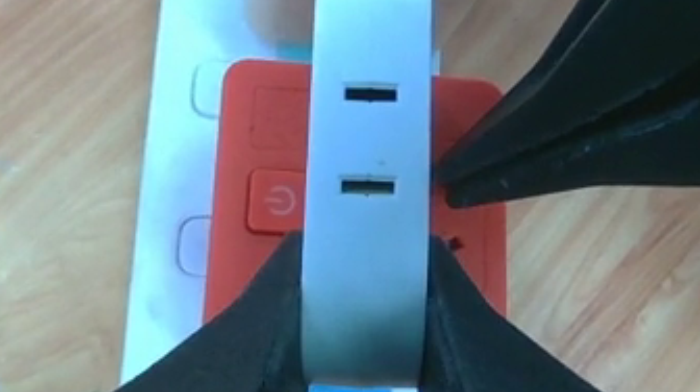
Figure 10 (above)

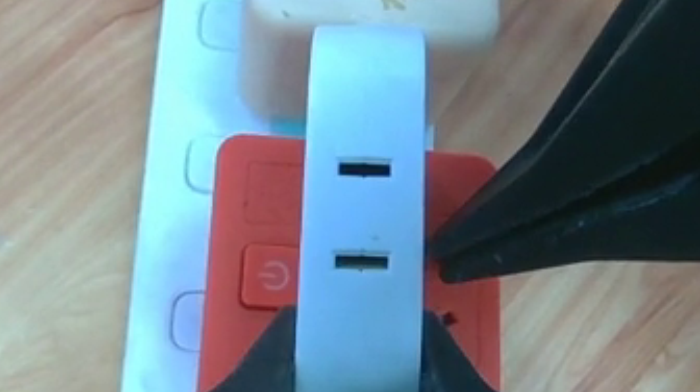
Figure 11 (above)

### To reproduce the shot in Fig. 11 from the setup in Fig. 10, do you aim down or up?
up

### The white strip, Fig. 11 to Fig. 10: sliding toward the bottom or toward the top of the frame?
toward the top

